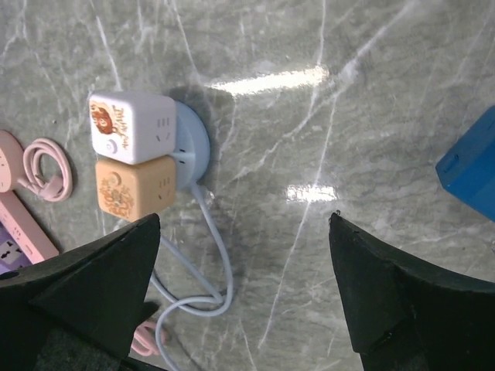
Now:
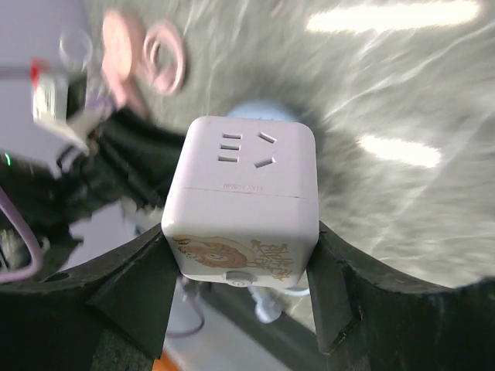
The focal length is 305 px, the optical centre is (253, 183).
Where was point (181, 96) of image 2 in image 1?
[72, 199]
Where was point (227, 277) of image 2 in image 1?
moved
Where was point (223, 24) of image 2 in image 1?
hidden
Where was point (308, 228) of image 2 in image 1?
moved
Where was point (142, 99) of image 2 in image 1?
[30, 209]
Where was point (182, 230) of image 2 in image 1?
moved
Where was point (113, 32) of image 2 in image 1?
out of view
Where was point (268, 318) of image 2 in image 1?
out of view
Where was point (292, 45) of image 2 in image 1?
hidden
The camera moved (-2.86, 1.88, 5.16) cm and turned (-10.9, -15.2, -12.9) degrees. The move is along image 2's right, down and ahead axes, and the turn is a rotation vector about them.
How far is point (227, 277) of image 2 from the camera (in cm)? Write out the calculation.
Same point in image 1: it moved, so can't triangulate
Estimated depth ≈ 12.9 cm
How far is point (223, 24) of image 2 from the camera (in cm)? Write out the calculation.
Same point in image 1: hidden, so can't triangulate
Estimated depth ≈ 36.2 cm
